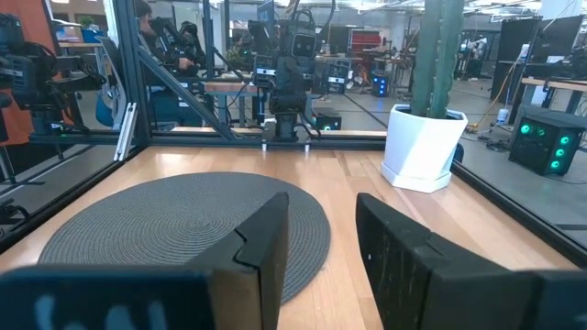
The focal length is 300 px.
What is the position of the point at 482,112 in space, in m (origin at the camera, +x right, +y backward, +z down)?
(2.425, -3.788, -0.678)

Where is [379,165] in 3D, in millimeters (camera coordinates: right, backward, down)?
(194, -677, 1)

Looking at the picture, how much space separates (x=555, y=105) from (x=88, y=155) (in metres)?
4.216

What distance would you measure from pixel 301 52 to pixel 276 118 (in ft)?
0.639

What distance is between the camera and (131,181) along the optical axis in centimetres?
55.8

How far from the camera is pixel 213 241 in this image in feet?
1.292

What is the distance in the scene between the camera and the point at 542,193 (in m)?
2.426

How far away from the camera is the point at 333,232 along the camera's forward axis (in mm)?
423

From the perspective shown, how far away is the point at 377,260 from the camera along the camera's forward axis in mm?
84

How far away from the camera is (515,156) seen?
3.056 metres

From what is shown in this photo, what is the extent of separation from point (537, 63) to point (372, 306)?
12.019 feet

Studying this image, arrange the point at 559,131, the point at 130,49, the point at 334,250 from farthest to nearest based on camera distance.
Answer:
1. the point at 559,131
2. the point at 130,49
3. the point at 334,250

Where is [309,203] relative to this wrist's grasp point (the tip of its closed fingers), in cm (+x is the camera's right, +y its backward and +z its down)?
(1.6, -38.9, 4.6)

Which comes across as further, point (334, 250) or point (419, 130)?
point (419, 130)

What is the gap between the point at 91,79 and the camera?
0.732 metres

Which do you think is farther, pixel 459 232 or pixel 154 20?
pixel 154 20

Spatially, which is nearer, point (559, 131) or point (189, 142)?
point (189, 142)

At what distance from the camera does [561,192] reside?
2.452 m

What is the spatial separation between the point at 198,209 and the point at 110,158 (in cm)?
34.9

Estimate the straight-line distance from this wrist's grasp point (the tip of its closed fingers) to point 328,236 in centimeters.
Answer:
31.8

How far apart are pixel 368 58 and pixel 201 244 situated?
12.898 ft

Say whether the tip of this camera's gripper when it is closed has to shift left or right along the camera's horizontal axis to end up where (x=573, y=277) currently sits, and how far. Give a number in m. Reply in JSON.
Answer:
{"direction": "right", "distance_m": 0.023}

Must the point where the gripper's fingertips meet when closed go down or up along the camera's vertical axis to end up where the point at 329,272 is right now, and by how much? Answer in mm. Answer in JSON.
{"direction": "down", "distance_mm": 106}

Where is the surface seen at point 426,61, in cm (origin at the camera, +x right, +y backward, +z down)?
(23.6, -52.5, -18.3)

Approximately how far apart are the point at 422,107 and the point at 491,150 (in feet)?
11.497

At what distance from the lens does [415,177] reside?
1.824 ft

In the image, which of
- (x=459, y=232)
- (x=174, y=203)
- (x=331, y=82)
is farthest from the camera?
(x=331, y=82)
